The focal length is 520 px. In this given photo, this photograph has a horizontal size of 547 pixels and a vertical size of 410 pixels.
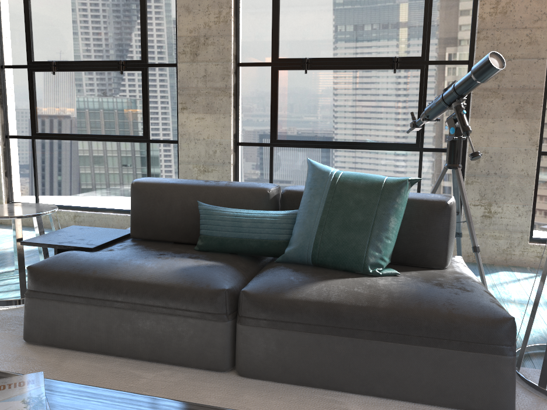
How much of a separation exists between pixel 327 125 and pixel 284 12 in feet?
3.01

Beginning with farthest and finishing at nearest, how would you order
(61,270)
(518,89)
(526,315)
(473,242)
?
(518,89), (473,242), (526,315), (61,270)

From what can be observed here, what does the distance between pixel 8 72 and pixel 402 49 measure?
11.3 ft

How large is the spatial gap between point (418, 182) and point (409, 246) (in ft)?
5.42

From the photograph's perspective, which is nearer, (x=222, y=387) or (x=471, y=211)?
(x=222, y=387)

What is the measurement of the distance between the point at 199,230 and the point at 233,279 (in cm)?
54

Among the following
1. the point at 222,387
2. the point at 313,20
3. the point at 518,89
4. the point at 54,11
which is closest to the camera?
the point at 222,387

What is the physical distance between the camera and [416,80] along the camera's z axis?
378 cm

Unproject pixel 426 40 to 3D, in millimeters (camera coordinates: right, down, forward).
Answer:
(1095, -1182, 3708)

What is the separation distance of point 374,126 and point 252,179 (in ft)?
3.48

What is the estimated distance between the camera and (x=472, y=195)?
147 inches

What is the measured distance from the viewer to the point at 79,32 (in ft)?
14.5

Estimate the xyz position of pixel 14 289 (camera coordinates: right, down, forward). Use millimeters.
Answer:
(-1523, 497, 3059)

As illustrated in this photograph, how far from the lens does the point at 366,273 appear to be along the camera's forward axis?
2.11 meters

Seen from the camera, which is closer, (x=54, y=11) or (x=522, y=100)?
(x=522, y=100)

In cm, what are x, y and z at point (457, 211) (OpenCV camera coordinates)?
(119, 4, 334)

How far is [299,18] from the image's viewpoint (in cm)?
393

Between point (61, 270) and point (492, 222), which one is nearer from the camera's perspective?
point (61, 270)

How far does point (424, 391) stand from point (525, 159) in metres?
2.34

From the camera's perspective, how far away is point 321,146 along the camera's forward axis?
13.2 feet

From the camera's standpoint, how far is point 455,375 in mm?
1824

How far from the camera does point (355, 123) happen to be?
3939mm

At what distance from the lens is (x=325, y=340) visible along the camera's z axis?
194cm
